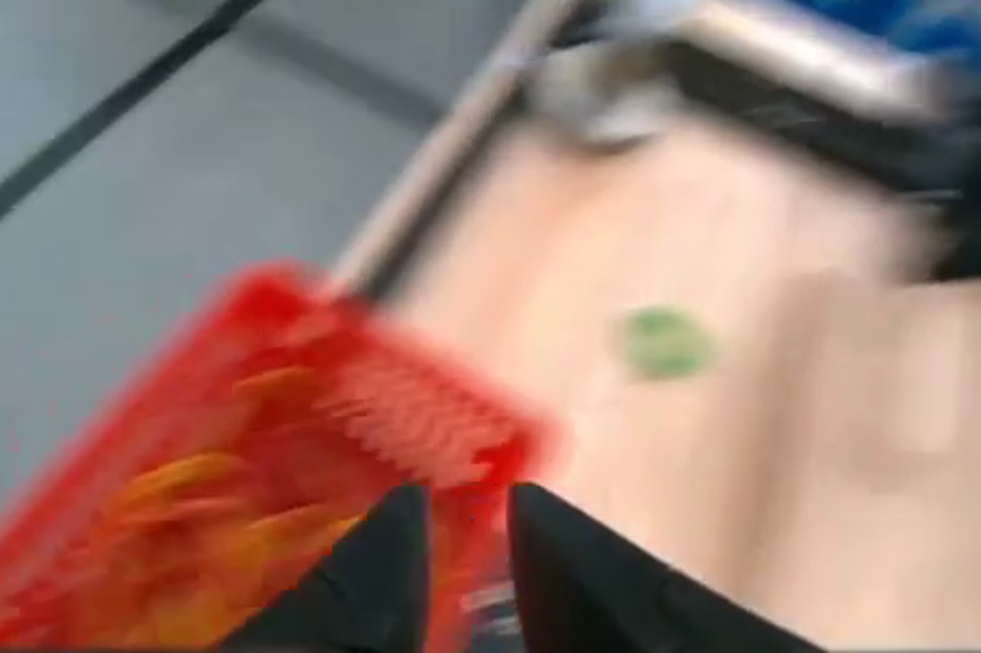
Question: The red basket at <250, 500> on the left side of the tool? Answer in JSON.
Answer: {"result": true}

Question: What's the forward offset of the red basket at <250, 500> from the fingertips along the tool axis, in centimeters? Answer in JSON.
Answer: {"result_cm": 11.1}

